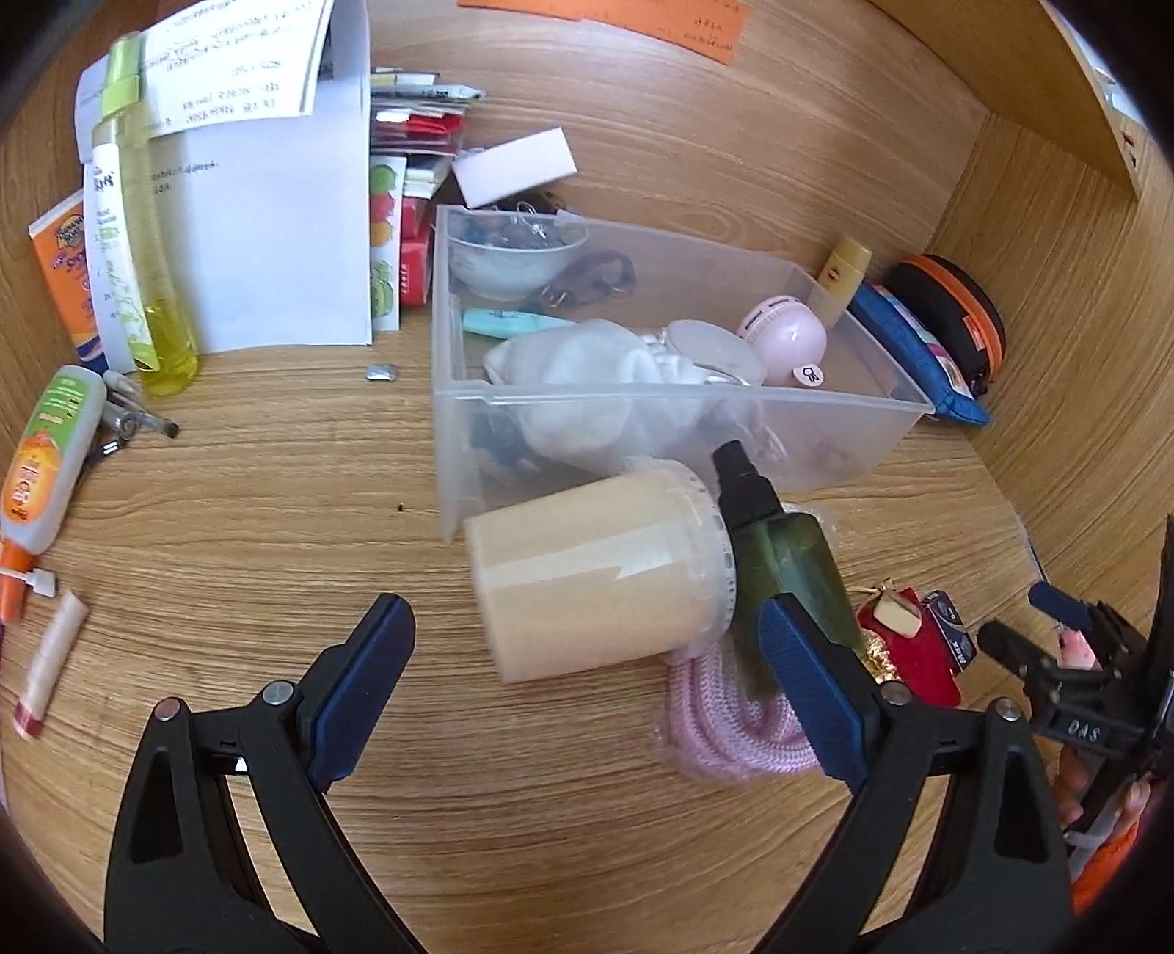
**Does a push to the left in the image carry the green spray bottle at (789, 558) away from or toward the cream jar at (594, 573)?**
toward

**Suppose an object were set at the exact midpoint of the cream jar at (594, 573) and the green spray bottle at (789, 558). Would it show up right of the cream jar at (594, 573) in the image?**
yes

